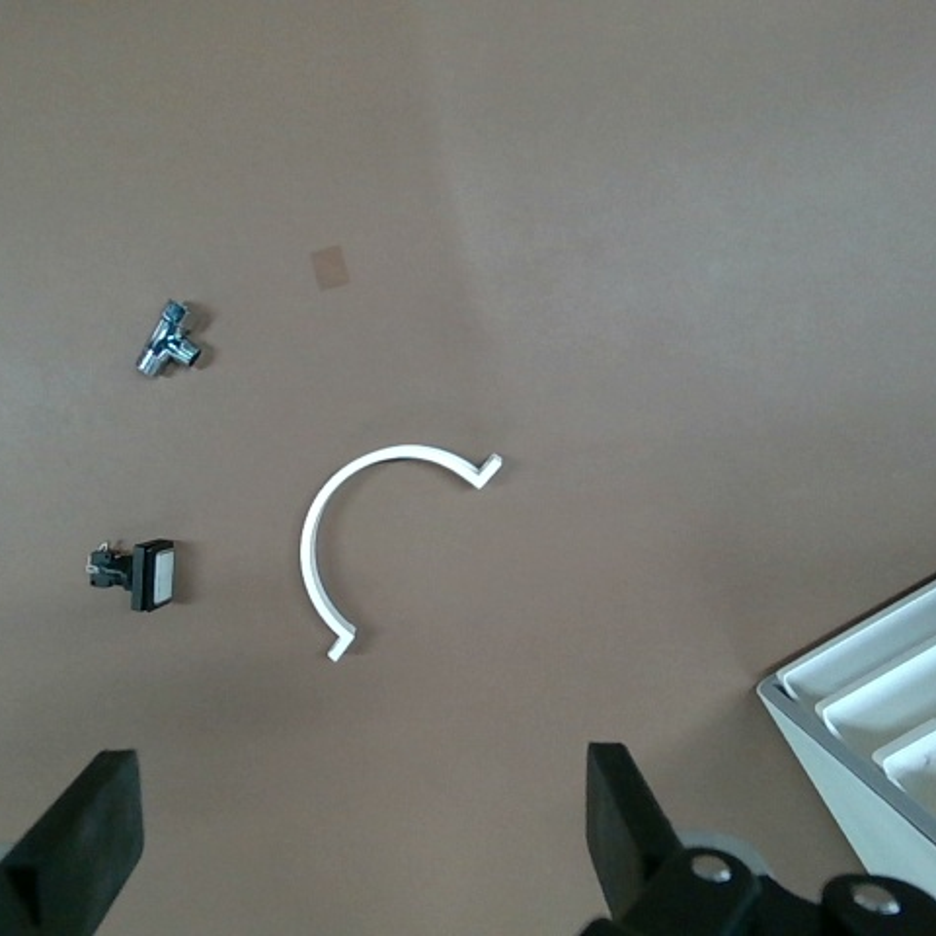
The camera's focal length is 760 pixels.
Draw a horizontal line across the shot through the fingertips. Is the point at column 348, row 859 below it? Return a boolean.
true
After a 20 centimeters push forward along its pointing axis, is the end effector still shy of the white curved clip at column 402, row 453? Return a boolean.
true
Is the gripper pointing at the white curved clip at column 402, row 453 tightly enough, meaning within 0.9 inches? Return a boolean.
false
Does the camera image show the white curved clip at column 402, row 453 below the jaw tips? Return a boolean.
false
